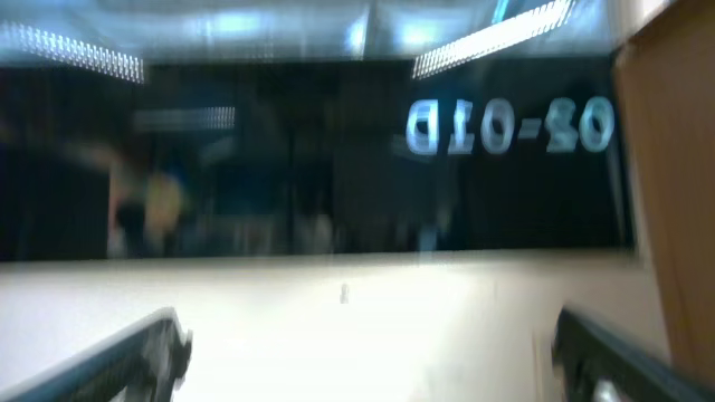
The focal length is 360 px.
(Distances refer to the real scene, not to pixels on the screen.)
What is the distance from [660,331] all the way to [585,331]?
0.790 metres

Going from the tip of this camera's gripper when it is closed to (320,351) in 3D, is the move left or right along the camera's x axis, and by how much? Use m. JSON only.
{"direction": "left", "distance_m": 0.062}

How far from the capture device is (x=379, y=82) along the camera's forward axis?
70.0 centimetres

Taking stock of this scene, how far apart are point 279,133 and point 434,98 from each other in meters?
0.303

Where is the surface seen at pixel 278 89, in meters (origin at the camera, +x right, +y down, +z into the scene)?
(-0.146, -0.213, 0.699)

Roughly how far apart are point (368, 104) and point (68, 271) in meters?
0.641

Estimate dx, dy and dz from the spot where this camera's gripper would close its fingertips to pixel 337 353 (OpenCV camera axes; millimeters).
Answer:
(-29, 242, 556)

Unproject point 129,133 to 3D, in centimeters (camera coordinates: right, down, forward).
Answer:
(-43.4, -12.8, 69.2)

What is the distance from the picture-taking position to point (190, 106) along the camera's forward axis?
69.7cm

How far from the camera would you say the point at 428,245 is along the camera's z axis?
26.40 inches

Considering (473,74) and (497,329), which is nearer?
(497,329)

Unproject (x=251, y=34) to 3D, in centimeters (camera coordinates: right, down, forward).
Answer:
(-18.8, -30.4, 66.0)

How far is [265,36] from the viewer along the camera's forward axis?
66.3 centimetres

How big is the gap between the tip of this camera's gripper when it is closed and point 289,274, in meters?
0.592

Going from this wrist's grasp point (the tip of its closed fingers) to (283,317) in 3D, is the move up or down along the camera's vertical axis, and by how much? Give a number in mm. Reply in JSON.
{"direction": "down", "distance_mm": 179}

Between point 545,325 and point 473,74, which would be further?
point 473,74

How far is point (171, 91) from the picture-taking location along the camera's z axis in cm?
69.9

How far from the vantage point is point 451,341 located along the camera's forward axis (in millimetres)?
652

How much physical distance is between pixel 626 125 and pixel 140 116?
935 millimetres

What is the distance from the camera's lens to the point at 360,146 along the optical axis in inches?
27.13

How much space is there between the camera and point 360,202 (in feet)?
2.228

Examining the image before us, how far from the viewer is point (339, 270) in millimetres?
666

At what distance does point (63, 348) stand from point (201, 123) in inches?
18.87

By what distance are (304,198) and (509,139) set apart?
0.407 metres
